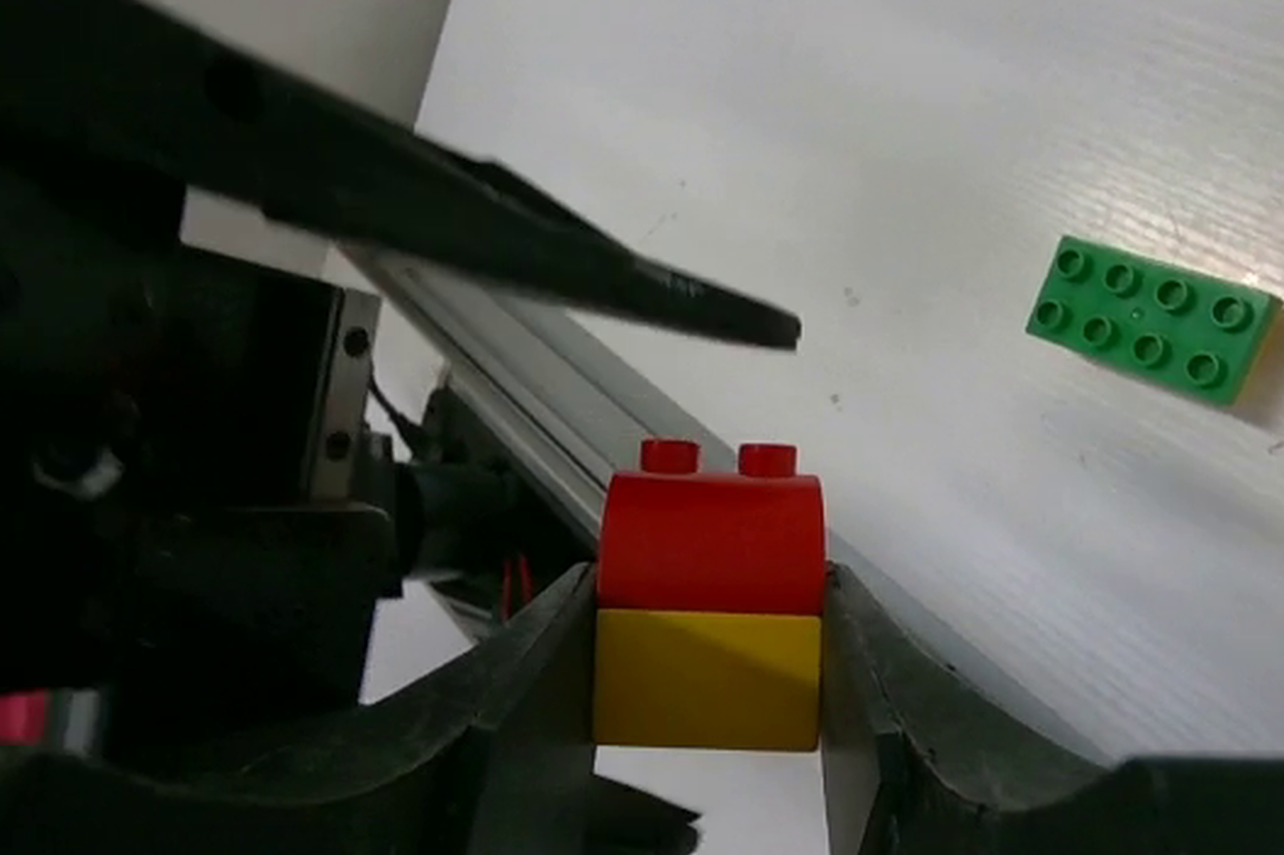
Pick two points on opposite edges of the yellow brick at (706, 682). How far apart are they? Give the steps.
Actual span: about 1.8 cm
Edge pixels: (705, 745), (709, 614)
Span in the image = sqrt((709 - 705)^2 + (745 - 614)^2) = 131 px
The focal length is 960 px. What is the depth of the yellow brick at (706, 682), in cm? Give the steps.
Distance = focal length * actual span / span in the image = 960 * 1.8 / 131 = 13.2 cm
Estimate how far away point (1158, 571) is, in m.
0.29
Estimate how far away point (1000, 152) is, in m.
0.33
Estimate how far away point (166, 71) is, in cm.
11.5
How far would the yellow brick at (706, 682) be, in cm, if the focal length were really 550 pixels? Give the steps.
Distance = focal length * actual span / span in the image = 550 * 1.8 / 131 = 7.6 cm
